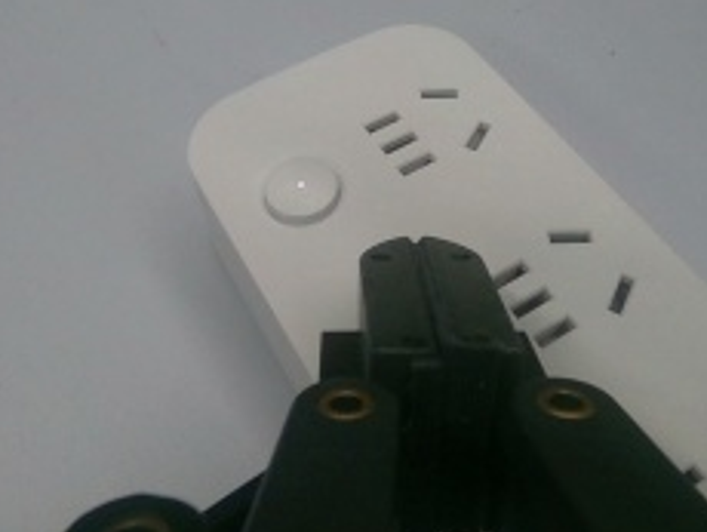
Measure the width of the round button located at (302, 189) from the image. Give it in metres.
Approximately 0.015 m.
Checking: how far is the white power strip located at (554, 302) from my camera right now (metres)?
Approximately 0.114 m.
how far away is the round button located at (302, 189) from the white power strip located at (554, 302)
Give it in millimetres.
Approximately 50 mm.
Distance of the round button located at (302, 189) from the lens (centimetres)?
Approximately 12.7 cm.
